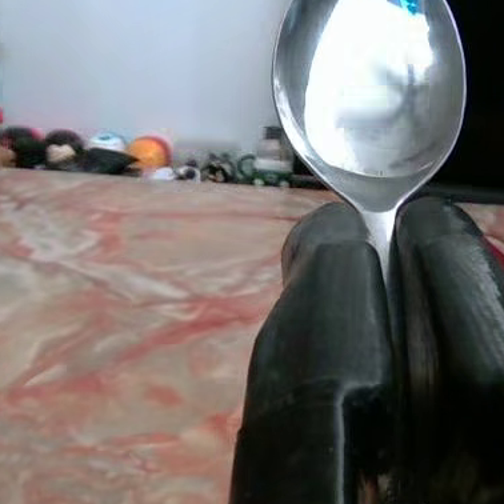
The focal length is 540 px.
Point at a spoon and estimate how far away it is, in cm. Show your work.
Position in the image: (368, 68)
Edge pixels: (274, 63), (452, 148)
Size in pixels = √((452 − 274)² + (148 − 63)²) = 197 px
Physical size ≈ 4.1 cm
Depth = focal length × physical size / size in pixels = 540 × 4.1 / 197 = 11.2 cm
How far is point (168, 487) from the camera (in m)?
0.294
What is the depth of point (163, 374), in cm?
39.0
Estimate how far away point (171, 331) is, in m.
0.445
